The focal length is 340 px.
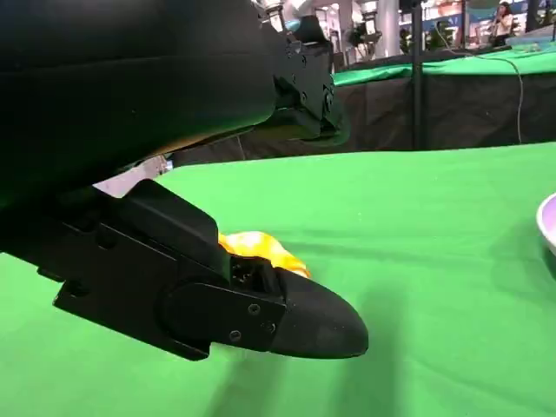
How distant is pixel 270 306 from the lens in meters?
0.09

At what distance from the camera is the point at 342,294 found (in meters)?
0.23

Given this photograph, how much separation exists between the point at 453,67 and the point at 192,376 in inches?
39.37

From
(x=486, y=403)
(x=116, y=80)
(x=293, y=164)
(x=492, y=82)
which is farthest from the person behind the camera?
(x=492, y=82)

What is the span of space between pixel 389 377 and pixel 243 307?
0.11 meters

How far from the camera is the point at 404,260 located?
252 millimetres

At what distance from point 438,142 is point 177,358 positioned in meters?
0.93

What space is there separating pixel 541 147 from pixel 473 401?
0.43 meters

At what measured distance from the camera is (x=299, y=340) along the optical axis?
0.09 meters

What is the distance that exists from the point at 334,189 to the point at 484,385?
11.81 inches

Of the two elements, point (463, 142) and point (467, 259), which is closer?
point (467, 259)

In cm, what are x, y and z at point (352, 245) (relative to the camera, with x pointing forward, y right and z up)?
(28.8, 5.8, -3.0)

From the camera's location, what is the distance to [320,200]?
1.325 feet

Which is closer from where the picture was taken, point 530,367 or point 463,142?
point 530,367

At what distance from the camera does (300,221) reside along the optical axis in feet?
1.16

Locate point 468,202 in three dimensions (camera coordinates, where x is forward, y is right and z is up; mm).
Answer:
(323, 176, 7)

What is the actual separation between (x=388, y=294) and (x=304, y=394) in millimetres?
88

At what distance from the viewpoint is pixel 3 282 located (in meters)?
0.34

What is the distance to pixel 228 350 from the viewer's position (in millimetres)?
196

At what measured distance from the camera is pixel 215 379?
7.01 inches

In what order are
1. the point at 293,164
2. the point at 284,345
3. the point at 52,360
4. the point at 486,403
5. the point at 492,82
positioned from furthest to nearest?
the point at 492,82 > the point at 293,164 > the point at 52,360 > the point at 486,403 > the point at 284,345

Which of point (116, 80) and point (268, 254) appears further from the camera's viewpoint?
point (268, 254)

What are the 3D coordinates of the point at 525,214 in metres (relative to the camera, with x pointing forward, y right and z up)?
(0.283, 0.203, -0.004)
